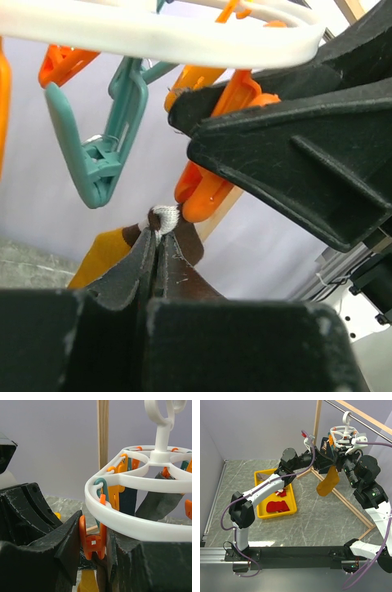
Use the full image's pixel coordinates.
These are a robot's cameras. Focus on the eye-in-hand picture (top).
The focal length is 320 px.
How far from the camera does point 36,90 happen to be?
488mm

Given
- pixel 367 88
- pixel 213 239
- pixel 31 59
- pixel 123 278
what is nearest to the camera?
pixel 123 278

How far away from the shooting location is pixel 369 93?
105 mm

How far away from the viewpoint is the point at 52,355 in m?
0.03

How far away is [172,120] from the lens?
122 millimetres

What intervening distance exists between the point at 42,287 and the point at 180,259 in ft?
1.81

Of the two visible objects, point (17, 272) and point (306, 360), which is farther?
point (17, 272)

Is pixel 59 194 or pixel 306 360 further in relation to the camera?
pixel 59 194

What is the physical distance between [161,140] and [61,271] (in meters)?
0.32

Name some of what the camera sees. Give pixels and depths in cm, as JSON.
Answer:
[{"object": "orange clip", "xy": [203, 192], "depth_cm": 12.4}]

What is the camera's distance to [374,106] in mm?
103

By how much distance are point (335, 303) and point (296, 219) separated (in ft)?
1.34

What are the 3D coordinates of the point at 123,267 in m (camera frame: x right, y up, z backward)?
(-0.022, -0.022, -0.095)

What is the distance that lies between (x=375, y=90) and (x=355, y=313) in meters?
0.42

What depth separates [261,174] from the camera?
0.11 m

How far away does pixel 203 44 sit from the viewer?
0.09 meters

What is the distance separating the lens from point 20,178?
1.858ft

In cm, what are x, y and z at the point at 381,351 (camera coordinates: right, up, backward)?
(61.9, -52.0, -110.0)
